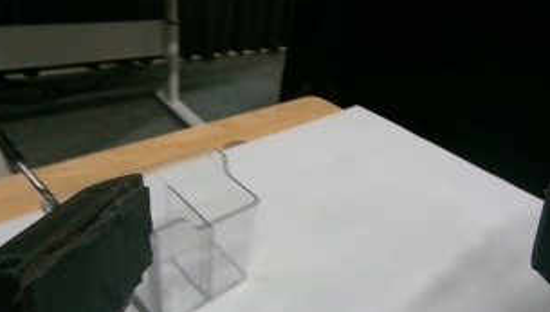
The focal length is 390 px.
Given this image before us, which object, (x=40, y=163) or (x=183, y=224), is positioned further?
(x=40, y=163)

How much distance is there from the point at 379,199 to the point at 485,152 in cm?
88.5

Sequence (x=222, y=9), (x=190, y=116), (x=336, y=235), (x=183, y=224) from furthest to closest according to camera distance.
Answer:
(x=222, y=9)
(x=190, y=116)
(x=336, y=235)
(x=183, y=224)

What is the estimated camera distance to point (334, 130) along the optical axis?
596mm

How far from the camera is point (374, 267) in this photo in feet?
1.21

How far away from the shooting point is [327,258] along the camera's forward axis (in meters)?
0.37

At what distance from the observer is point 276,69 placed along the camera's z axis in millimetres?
2515

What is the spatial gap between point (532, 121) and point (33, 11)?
1892 mm

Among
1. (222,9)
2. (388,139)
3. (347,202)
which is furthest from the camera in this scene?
(222,9)

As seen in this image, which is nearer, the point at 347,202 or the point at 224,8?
the point at 347,202

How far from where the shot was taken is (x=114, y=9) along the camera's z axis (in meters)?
1.90

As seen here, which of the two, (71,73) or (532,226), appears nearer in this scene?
(532,226)

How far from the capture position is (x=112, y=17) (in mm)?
1916

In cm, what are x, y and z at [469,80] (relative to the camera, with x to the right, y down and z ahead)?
(59.6, -23.2, 116.4)

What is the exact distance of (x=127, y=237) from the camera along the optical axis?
8.0cm

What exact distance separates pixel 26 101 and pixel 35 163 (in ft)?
1.61

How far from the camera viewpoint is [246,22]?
248.5 centimetres

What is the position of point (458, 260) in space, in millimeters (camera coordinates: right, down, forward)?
(193, 109, 390)

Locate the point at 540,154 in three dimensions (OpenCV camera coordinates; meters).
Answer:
(0.748, -0.006, 1.045)

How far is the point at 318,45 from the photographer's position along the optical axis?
5.004 ft

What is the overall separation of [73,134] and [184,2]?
98.5 centimetres

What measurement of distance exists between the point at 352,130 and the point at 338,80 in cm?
104.3

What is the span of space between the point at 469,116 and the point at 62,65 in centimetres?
188.4
